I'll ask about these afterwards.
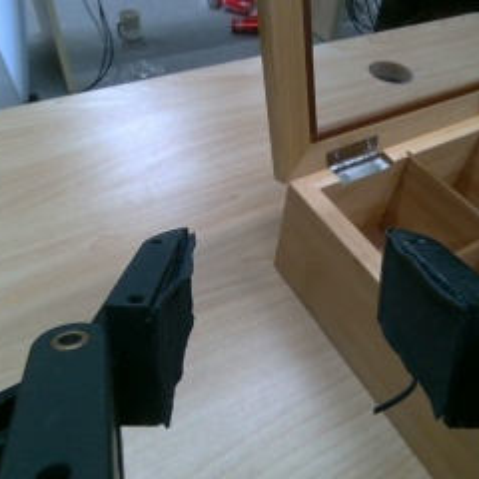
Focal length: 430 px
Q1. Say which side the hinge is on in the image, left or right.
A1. Right.

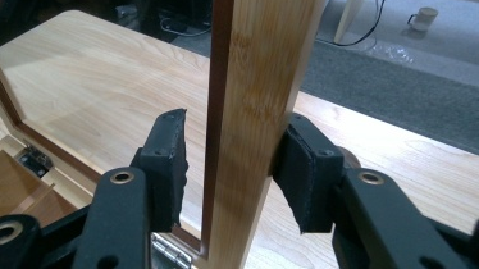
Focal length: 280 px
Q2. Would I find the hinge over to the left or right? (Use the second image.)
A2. Left.

